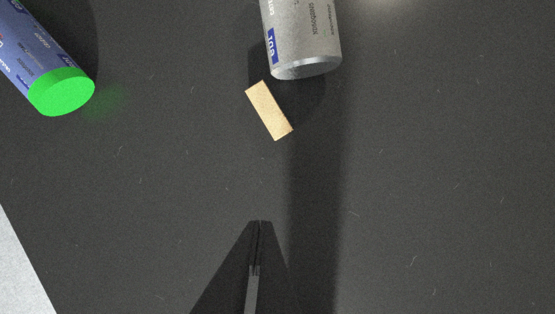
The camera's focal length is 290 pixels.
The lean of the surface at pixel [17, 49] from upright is 71 deg.
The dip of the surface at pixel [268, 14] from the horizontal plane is 51 deg.
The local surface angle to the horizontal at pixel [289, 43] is 21 deg.
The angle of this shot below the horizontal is 83 deg.
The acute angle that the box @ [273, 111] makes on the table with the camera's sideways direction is 59 deg.
